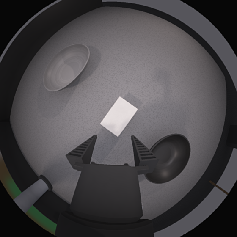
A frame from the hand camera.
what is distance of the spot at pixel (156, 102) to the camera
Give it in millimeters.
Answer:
Depth: 194 millimeters.
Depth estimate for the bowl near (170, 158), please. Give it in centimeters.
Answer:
18.6 centimeters.
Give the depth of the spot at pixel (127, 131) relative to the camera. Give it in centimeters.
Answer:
Its depth is about 19.6 centimeters.
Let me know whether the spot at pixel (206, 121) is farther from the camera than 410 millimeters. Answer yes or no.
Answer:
No
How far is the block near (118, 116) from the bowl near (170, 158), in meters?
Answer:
0.192 meters or so.
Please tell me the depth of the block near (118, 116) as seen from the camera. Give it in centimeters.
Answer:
Around 15.2 centimeters.
